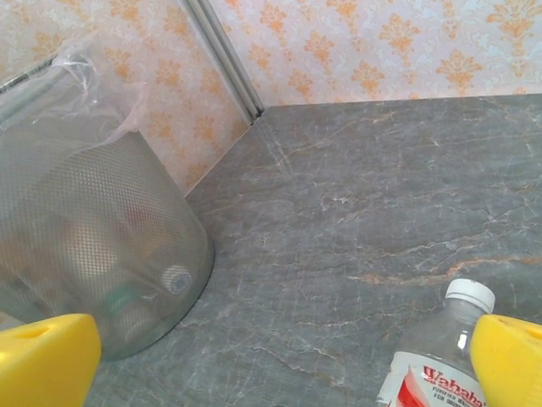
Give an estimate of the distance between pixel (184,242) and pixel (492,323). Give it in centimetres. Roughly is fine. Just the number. 40
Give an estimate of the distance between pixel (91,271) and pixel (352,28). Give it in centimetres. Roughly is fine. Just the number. 47
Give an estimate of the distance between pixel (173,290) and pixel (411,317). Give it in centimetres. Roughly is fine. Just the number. 25
